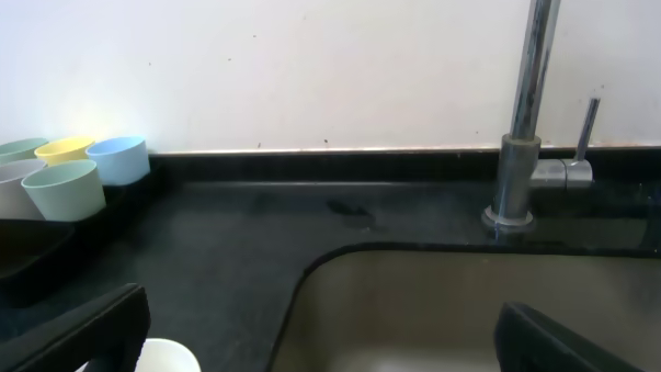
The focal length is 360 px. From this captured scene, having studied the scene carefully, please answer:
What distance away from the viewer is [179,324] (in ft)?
1.008

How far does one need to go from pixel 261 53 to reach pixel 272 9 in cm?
5.4

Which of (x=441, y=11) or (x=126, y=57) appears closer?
(x=441, y=11)

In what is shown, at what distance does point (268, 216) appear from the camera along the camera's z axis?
44.5 cm

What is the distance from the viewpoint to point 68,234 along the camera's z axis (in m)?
0.370

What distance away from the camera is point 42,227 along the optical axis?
0.388 m

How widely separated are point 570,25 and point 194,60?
451 millimetres

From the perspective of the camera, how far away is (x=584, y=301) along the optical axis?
1.001ft

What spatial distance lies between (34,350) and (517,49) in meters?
0.470

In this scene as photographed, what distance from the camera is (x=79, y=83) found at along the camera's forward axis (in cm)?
52.0

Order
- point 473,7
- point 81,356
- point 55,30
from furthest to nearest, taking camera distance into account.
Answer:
point 55,30, point 473,7, point 81,356

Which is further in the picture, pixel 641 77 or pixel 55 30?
pixel 55 30

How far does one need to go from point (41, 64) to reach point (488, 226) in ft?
2.129

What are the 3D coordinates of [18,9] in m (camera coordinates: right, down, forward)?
(-0.430, -0.243, 0.481)

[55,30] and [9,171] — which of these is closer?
[9,171]

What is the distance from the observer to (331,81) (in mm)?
457

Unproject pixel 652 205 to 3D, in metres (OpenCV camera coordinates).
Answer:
(0.357, 0.022, 0.404)

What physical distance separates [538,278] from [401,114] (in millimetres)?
240

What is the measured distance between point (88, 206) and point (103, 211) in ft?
0.058

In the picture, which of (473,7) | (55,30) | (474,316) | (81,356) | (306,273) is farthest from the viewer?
(55,30)

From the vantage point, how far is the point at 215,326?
301 millimetres

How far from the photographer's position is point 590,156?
0.433 m

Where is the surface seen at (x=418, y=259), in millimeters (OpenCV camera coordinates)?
(86, 72, 354)
